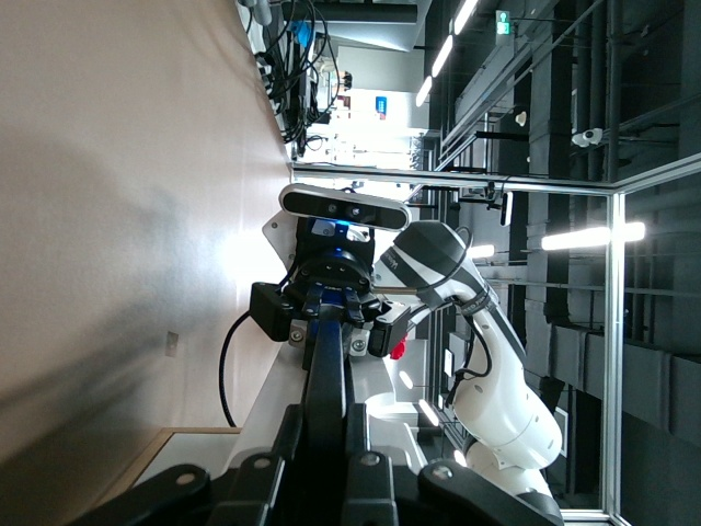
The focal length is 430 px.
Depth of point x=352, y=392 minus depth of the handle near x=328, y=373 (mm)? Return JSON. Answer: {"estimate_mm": 39}
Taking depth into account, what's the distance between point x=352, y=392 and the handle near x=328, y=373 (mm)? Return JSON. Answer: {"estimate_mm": 44}
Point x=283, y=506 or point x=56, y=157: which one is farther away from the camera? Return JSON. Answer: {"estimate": "point x=56, y=157"}
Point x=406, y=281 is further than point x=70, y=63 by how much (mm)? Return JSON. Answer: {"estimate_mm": 343}
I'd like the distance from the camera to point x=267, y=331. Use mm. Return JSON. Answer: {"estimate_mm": 278}
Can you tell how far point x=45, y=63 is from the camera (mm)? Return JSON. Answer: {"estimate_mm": 217}
